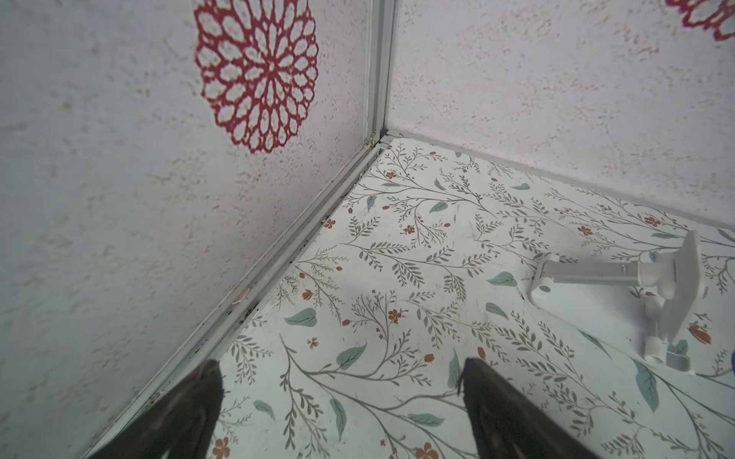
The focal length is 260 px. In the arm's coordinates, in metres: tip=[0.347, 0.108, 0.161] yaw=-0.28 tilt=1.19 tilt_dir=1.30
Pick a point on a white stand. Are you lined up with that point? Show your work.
White stand: pixel (601, 310)
Spot straight below the gripper: (351, 428)
Error right in the image ≈ 0.251 m
Error up in the image ≈ 0.083 m
Image right, in the arm's axes = (cos(yaw), sin(yaw)) = (cos(-0.28), sin(-0.28)) = (0.961, -0.276)
Image up, in the arm's axes = (-sin(yaw), cos(yaw)) = (0.276, 0.961)
Move = error right · image right + error up · image up = 0.251 · (0.961, -0.276) + 0.083 · (0.276, 0.961) = (0.264, 0.010) m
Target = tip + move = (0.347, 0.108) + (0.264, 0.010) = (0.611, 0.118) m
Length of the move = √(0.264² + 0.010²) = 0.264 m
Lined up (within 0.02 m)? 0.264 ≥ 0.02, so no
